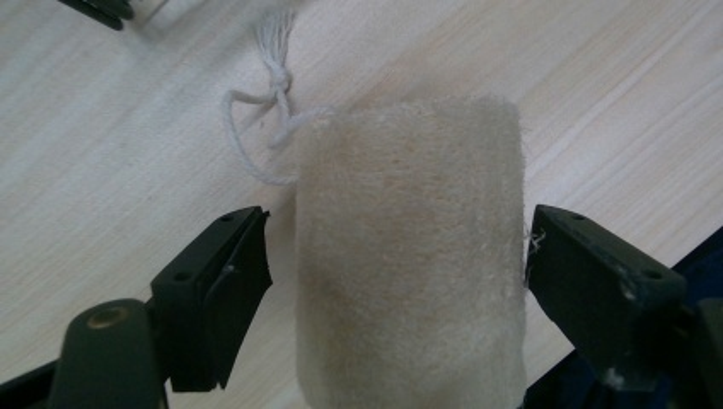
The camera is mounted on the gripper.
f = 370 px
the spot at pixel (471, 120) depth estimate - 77 millimeters
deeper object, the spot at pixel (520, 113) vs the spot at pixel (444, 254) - the spot at pixel (520, 113)
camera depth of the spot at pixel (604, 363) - 71 millimeters
